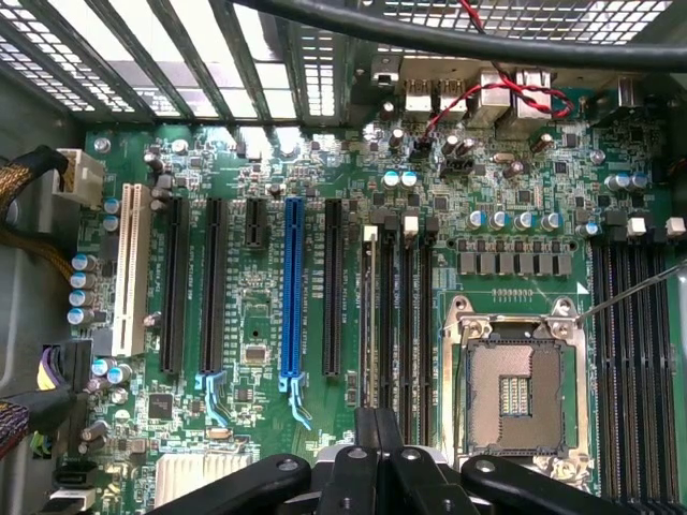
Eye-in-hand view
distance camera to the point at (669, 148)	234 millimeters
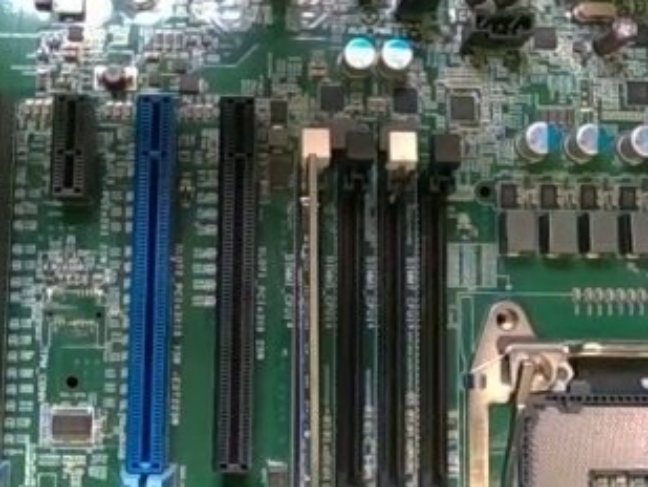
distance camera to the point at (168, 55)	211 millimeters
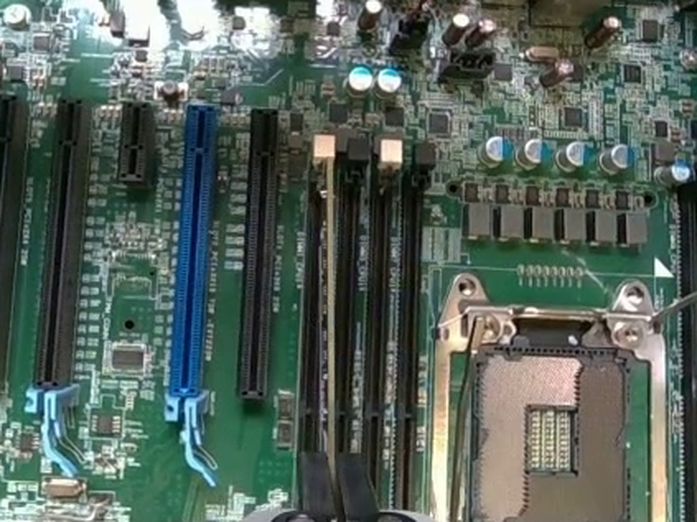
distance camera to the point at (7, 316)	194 millimeters
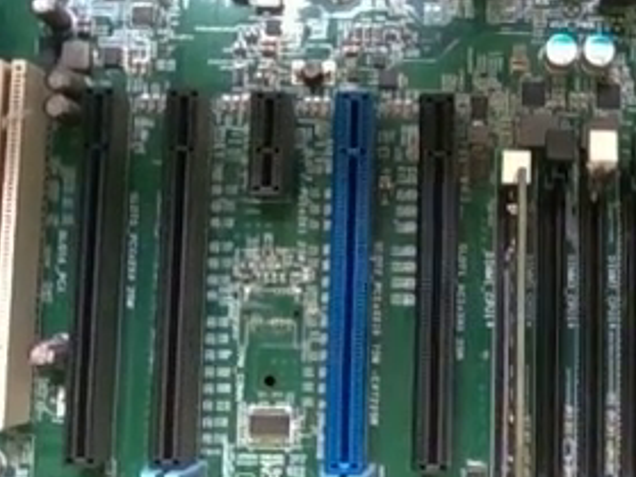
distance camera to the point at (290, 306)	225 millimeters
